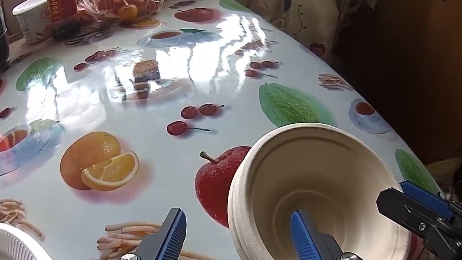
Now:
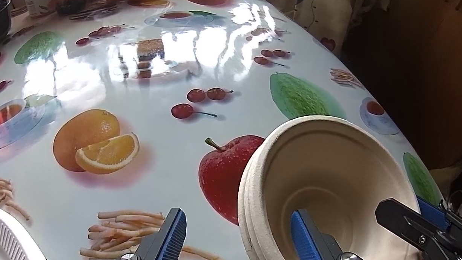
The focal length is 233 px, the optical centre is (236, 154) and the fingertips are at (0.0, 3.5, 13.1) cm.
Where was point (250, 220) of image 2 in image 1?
[237, 223]
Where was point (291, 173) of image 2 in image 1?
[279, 179]
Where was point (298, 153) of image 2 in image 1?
[284, 160]
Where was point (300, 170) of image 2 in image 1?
[287, 175]
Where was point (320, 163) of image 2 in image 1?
[306, 168]
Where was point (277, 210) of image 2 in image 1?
[269, 214]
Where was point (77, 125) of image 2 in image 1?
[81, 147]
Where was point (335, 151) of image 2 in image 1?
[319, 155]
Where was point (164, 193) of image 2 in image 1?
[164, 204]
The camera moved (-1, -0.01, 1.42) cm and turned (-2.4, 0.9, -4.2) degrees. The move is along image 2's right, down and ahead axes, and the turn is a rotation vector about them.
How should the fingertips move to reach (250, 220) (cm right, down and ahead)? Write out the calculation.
In image 1: (237, 223)
Lens distortion: small
Corrected for the turn = (237, 223) rotated by (2.4, -0.9, 4.2) degrees = (229, 212)
Parallax in x = 229 − 250 = -21 px
Pixels from centre = 229 − 236 = -7 px
Depth = (focal length × move right − pixels from centre × move ahead) ÷ parallax = (233 × (-1) − (-7) × 1.42) ÷ (-21) = (-233 − (-9.94)) ÷ (-21) = -223.06 ÷ (-21) = 10.6 cm
Right of the camera = (x − centre x) × depth ÷ focal length = (250 − 236) × 10.6 ÷ 233 = 0.6 cm
Down from the camera = (y − centre y) × depth ÷ focal length = (220 − 154) × 10.6 ÷ 233 = 3.0 cm
Offset = (right, down, depth) − fingertips = (0.6, 3.0, 10.6) − (0.0, 3.5, 13.1) = (0.6, -0.5, -2.5) cm
If I closed now, would that point be between the fingertips? maybe
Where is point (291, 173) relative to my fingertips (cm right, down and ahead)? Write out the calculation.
In image 1: (279, 179)
Lens distortion: small
Corrected for the turn = (279, 179) rotated by (2.4, -0.9, 4.2) degrees = (273, 172)
Parallax in x = 273 − 291 = -18 px
Pixels from centre = 273 − 236 = 37 px
Depth = (focal length × move right − pixels from centre × move ahead) ÷ parallax = (233 × (-1) − 37 × 1.42) ÷ (-18) = (-233 − 52.54) ÷ (-18) = -285.54 ÷ (-18) = 15.9 cm
Right of the camera = (x − centre x) × depth ÷ focal length = (291 − 236) × 15.9 ÷ 233 = 3.8 cm
Down from the camera = (y − centre y) × depth ÷ focal length = (173 − 154) × 15.9 ÷ 233 = 1.3 cm
Offset = (right, down, depth) − fingertips = (3.8, 1.3, 15.9) − (0.0, 3.5, 13.1) = (3.8, -2.2, 2.8) cm
If I closed now, would that point be between the fingertips? no
